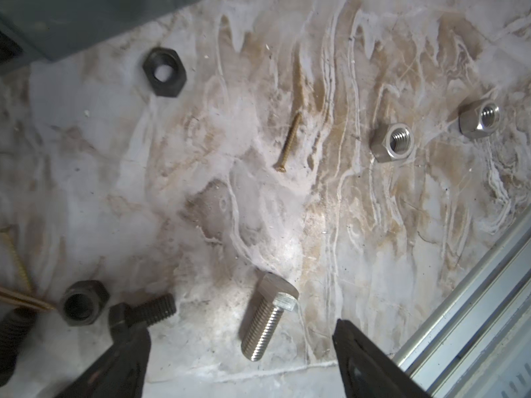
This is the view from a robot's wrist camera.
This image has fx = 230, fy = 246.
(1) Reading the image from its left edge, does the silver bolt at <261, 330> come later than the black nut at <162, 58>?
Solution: yes
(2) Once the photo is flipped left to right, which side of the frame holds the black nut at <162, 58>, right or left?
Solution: right
